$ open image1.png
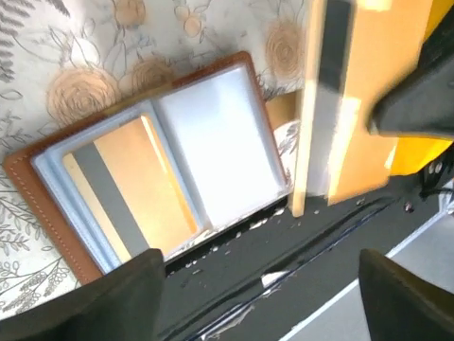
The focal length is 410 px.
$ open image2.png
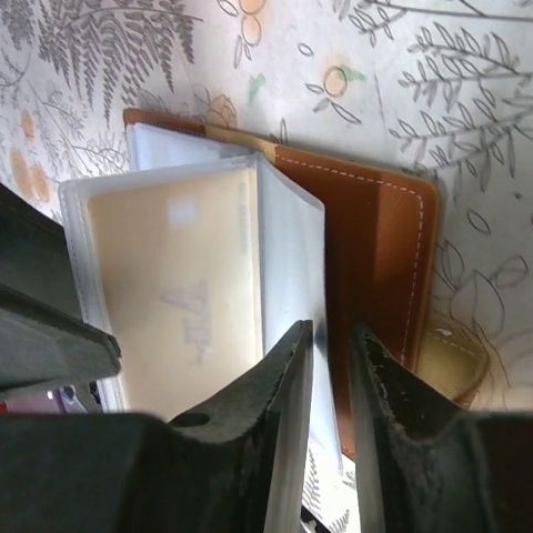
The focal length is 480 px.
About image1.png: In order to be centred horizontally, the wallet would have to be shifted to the right.
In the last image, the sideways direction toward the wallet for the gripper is right.
